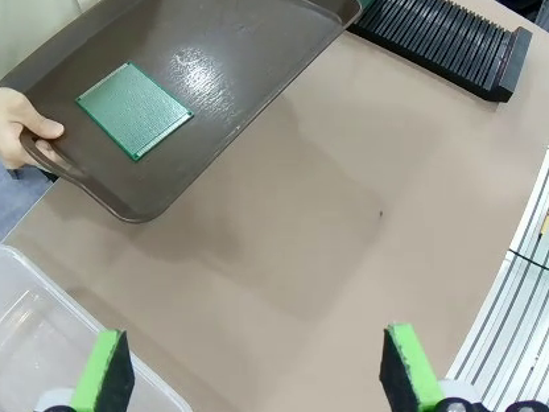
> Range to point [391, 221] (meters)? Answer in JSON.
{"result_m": 0.639}
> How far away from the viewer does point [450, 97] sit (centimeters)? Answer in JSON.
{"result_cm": 73.4}
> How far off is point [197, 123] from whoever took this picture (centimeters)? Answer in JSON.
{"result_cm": 50.2}
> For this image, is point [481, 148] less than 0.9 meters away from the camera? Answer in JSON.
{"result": true}
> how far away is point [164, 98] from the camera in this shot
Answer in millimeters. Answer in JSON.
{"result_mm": 517}
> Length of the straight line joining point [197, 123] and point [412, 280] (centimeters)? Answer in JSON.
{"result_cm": 34.0}
